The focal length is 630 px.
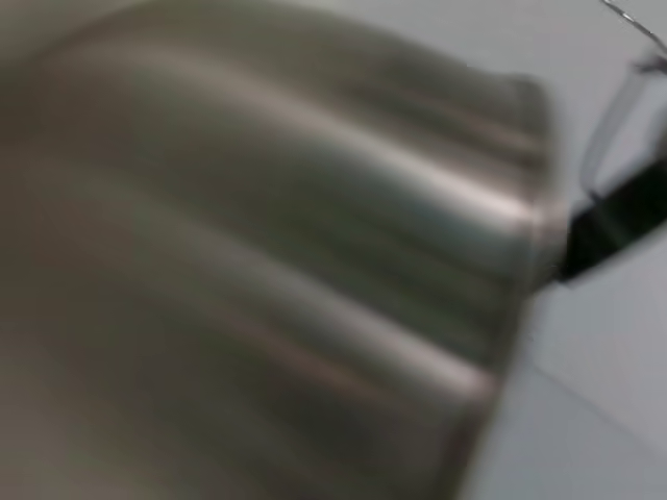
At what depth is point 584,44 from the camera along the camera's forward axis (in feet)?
2.193

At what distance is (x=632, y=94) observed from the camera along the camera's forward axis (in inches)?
26.67

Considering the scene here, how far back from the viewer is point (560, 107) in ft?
2.286

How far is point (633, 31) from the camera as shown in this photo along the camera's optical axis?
654 mm

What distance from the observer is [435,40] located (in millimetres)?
697

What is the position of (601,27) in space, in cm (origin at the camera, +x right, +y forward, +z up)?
(27.0, 65.8, 23.2)

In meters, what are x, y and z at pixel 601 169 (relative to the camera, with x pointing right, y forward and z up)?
(0.291, 0.709, 0.092)

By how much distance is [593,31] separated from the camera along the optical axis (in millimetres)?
661

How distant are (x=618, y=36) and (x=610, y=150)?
119mm

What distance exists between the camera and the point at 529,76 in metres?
0.691

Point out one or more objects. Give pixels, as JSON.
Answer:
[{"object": "blurred bowl wall", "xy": [262, 261]}]

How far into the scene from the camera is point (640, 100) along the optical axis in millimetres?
678

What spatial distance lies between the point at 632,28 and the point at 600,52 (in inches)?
1.42
